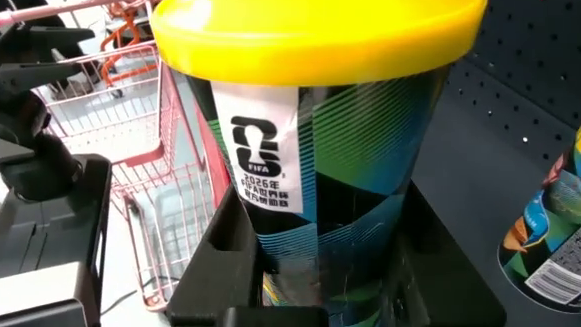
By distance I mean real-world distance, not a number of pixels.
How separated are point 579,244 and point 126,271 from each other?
1.374 m

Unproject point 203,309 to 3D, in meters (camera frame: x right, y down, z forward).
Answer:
(-0.019, 0.031, 0.069)

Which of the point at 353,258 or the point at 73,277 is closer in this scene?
the point at 353,258

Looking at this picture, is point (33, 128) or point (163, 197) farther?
point (163, 197)

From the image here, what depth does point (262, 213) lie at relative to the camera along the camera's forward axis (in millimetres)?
79

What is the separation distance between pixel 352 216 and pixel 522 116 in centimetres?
34.1

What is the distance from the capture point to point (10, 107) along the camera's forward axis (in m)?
0.385

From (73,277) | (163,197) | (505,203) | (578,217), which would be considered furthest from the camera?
(163,197)

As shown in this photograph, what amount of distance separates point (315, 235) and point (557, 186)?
18.8 centimetres

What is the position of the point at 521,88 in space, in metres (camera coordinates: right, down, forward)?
(0.229, -0.075, 0.322)

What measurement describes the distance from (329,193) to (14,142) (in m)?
0.483

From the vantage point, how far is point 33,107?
0.421 metres

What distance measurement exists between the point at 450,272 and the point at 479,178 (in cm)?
28.7

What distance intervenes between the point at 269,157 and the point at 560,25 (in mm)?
323

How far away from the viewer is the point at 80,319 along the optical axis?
38.2 cm

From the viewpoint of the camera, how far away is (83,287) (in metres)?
0.398

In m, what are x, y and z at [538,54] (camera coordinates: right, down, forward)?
(0.224, -0.099, 0.293)

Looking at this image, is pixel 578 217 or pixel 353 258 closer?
pixel 353 258

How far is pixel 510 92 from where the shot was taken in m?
0.334

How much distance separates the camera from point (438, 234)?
8.8 cm

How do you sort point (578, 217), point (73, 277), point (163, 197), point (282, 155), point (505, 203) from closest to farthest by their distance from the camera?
point (282, 155) < point (578, 217) < point (505, 203) < point (73, 277) < point (163, 197)

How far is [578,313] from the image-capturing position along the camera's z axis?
22.3cm

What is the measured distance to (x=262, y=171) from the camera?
6.8 centimetres
